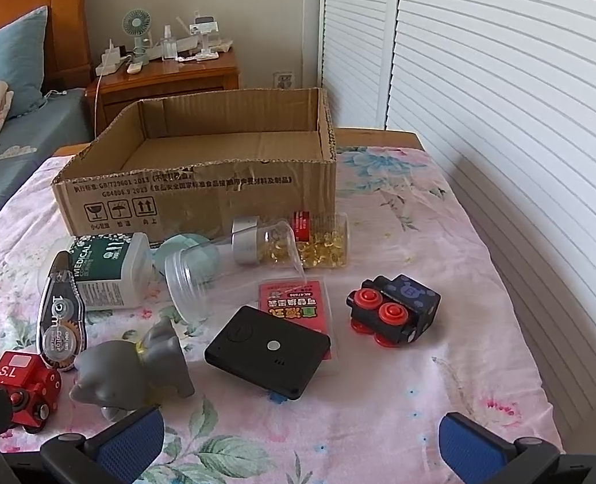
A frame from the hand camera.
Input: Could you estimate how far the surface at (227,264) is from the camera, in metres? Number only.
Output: 0.346
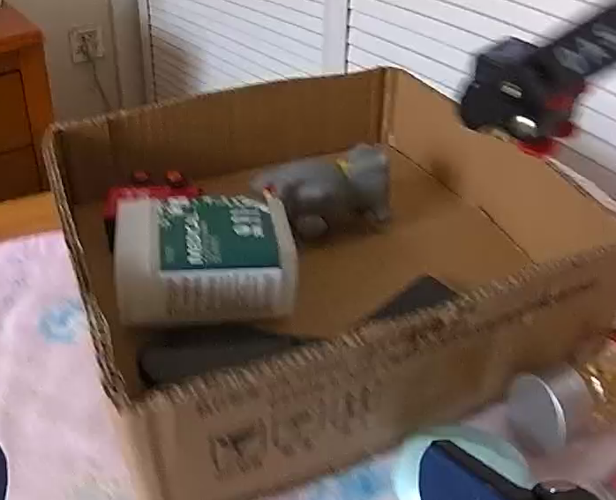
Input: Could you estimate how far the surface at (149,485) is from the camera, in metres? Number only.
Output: 0.222
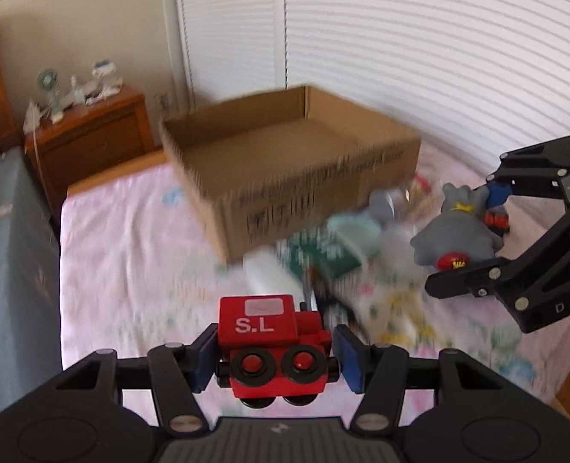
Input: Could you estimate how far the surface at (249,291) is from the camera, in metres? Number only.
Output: 0.269
